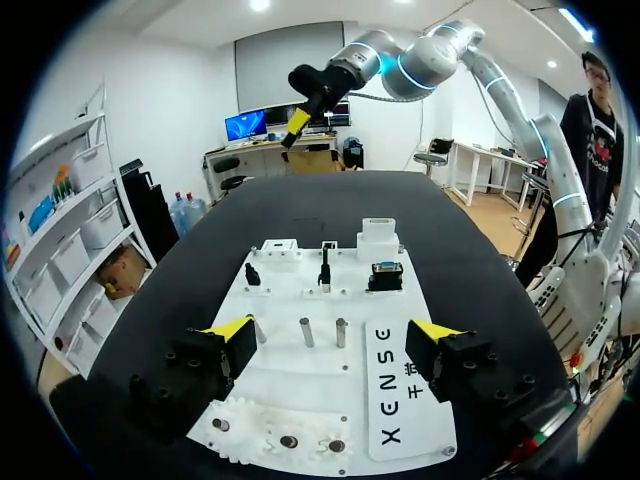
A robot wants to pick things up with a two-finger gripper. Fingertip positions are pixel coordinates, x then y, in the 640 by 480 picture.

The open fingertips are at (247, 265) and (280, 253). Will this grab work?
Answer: No

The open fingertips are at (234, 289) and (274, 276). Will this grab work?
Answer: Yes

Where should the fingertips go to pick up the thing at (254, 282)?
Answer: [[235, 290], [273, 276]]

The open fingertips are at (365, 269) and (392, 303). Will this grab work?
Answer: Yes

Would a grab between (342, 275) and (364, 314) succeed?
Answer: No

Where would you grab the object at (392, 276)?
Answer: [[361, 283], [407, 288]]

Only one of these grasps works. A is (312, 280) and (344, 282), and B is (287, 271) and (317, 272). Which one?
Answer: A

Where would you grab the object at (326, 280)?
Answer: [[315, 276], [338, 277]]

